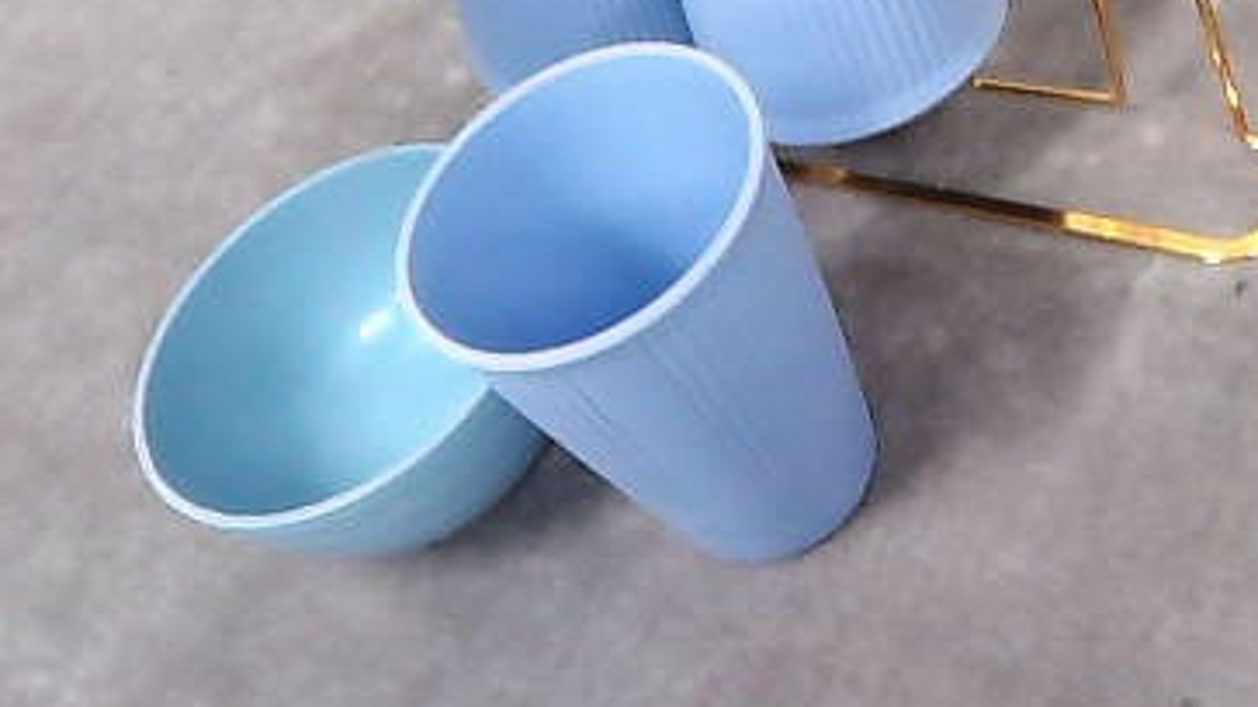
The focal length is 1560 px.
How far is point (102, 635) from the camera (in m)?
0.457
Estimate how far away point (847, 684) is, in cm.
35.5
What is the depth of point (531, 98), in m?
0.336
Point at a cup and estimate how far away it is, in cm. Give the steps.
Location: (604, 247)
Opposite edges: (534, 81), (714, 554)
Size in pixels = √((714 − 534)² + (554 − 81)²) = 506 px
True size ≈ 11.7 cm
Depth = focal length × true size ÷ size in pixels = 1560 × 11.7 ÷ 506 = 36.1 cm
